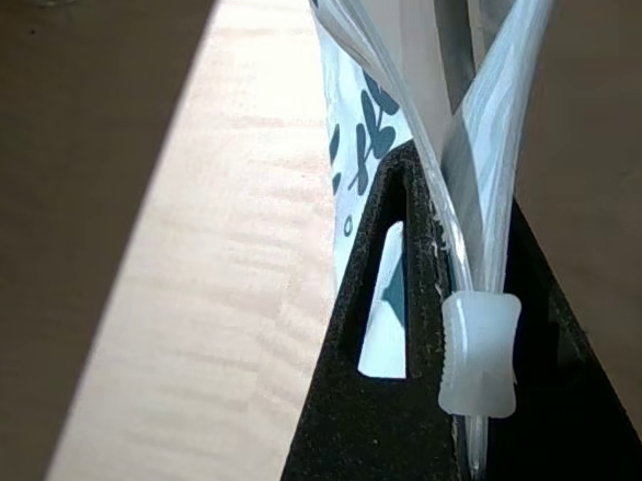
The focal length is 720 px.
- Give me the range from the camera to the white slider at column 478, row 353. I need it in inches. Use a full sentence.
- In camera coordinates, the white slider at column 478, row 353 has a depth of 3.0 in.
